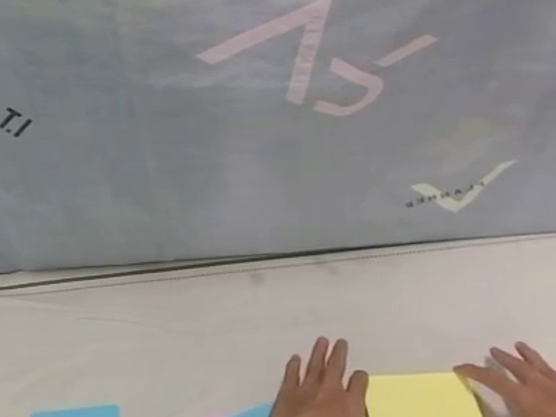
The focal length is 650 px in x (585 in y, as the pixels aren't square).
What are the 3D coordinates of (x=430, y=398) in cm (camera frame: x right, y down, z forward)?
(20.2, 29.6, 104.2)

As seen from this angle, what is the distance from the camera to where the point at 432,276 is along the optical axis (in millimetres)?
862

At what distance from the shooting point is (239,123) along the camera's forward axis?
2.051 ft

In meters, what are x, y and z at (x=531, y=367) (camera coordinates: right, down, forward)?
(0.228, 0.166, 0.728)

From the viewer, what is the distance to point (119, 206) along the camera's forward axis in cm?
72.5

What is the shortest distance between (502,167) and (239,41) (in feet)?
1.238

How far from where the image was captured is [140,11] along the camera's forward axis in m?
0.497

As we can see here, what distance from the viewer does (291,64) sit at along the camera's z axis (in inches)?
22.58

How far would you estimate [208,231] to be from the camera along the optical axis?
78.6 centimetres

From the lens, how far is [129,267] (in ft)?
2.818

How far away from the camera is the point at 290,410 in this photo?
2.069 feet

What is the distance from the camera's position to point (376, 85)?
61.8 cm

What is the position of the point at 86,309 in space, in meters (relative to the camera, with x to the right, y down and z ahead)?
(-0.237, 0.146, 0.806)
